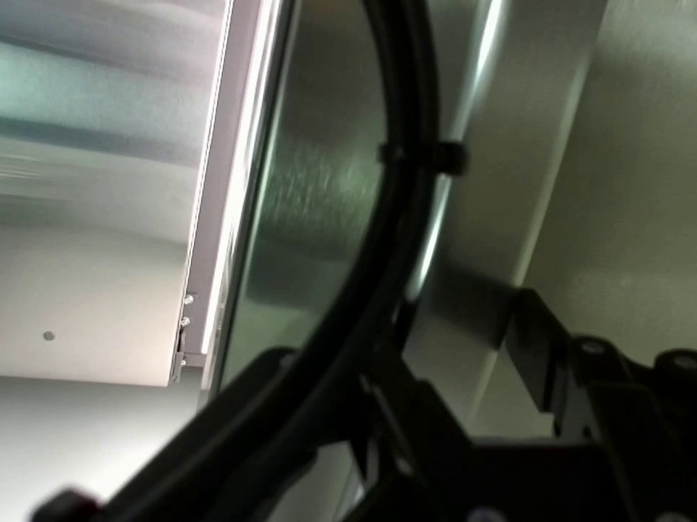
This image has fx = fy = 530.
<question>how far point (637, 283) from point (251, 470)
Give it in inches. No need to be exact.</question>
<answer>around 7 inches</answer>
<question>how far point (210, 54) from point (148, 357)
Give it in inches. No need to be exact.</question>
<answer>around 15 inches</answer>
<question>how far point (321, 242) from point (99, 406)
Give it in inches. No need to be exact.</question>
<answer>around 28 inches</answer>
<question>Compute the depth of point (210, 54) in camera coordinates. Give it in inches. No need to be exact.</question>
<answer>around 22 inches</answer>
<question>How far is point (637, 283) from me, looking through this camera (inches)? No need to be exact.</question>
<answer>around 8 inches</answer>
